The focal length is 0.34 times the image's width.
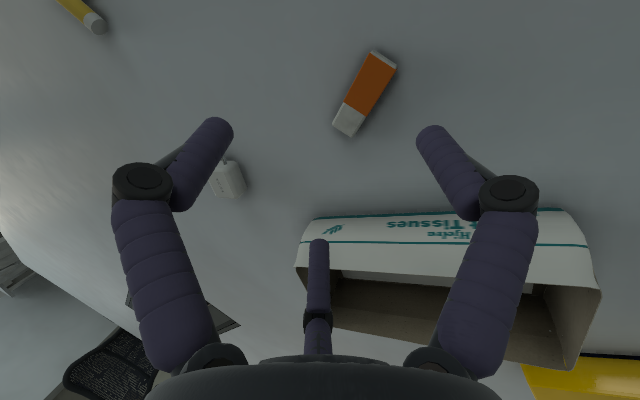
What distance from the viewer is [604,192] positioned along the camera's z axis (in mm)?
174

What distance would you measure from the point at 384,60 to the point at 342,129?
0.059 metres

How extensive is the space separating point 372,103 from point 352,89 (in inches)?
0.73

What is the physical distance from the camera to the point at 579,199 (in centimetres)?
18.2

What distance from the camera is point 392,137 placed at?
0.204m

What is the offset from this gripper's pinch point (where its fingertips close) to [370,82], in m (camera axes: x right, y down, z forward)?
(0.036, -0.076, 0.045)

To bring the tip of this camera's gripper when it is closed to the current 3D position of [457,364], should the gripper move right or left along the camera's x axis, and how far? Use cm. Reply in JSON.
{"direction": "right", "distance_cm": 2.7}

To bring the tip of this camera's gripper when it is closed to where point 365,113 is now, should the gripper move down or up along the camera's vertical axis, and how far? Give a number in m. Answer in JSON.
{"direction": "up", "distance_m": 0.059}

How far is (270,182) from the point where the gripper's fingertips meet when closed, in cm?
16.7

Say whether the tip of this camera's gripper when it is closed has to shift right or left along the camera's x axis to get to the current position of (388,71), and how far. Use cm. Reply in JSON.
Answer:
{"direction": "right", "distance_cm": 4.6}

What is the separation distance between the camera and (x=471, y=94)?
0.550 ft

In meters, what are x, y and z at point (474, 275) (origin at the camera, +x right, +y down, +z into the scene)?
(0.038, 0.019, 0.059)

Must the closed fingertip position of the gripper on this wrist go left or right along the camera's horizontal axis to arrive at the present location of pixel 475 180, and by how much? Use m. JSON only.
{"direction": "right", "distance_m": 0.049}

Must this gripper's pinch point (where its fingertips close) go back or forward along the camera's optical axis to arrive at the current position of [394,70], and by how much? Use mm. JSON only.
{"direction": "forward", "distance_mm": 35}

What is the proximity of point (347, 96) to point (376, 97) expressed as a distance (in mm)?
22

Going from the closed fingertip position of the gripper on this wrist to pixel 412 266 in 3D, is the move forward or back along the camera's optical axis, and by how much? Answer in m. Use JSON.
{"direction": "forward", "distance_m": 0.061}

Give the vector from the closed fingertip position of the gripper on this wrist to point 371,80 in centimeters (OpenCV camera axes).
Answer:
(3.6, -7.7, 4.4)

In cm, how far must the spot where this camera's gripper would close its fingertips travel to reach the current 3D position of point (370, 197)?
12.9

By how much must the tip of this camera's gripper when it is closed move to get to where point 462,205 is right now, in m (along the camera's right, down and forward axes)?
(0.044, 0.012, -0.054)

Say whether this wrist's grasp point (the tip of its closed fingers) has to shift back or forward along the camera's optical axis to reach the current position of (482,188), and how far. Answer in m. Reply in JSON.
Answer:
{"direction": "back", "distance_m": 0.058}
